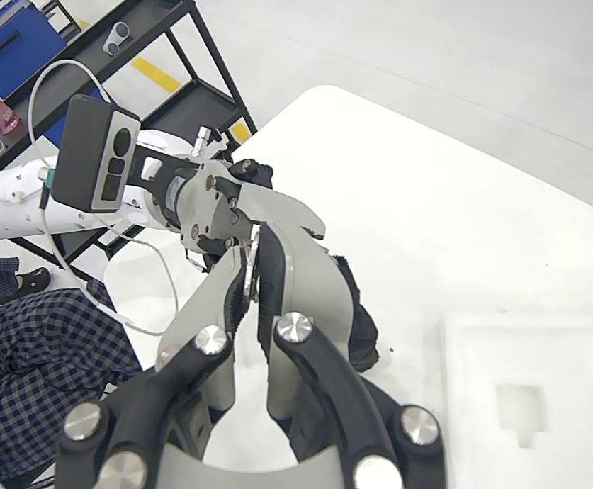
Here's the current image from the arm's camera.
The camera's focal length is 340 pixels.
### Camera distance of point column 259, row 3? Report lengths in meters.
About 2.429 m.

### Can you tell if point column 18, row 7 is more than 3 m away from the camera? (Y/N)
N

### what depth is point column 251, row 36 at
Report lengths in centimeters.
That's 222.2 cm.

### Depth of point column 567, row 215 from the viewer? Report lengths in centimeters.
The depth is 43.7 cm.

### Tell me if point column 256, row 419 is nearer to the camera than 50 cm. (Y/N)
Y

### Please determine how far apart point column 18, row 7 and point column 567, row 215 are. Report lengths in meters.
Somewhere around 2.150 m.

